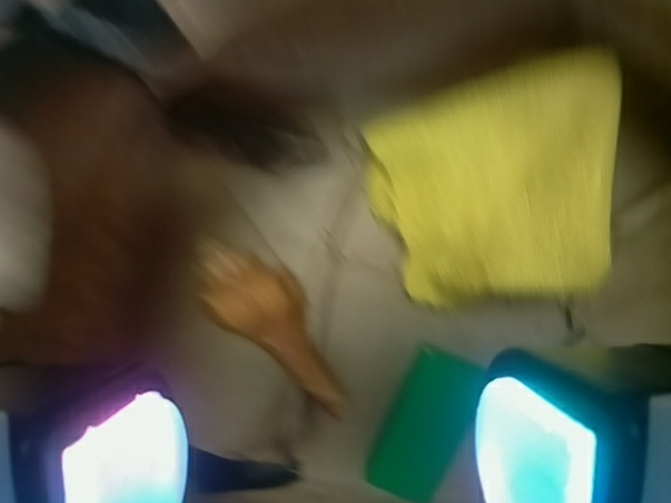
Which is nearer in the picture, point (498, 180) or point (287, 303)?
point (498, 180)

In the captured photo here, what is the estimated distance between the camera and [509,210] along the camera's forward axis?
0.125 meters

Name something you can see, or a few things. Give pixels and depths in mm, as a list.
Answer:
- shell [264,321]: 157 mm
- yellow cloth [511,178]: 123 mm
- green block [424,423]: 164 mm

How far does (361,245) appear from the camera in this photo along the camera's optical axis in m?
0.167

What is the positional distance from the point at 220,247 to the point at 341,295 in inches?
2.13

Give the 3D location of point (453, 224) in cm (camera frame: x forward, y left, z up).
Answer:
(13.6, -3.9, 0.9)

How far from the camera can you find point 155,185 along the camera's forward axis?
16.5 cm

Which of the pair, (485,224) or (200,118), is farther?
(200,118)

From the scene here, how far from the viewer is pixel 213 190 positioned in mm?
166

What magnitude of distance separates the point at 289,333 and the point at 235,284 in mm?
29

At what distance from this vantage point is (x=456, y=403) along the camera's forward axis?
0.537 ft

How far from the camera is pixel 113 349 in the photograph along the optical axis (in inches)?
6.34

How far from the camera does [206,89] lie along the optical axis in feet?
0.502

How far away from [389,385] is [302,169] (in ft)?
0.315

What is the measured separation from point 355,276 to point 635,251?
0.113m

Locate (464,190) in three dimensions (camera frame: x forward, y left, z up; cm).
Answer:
(13.2, -4.2, 2.0)

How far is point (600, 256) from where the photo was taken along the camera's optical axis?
11.6 centimetres
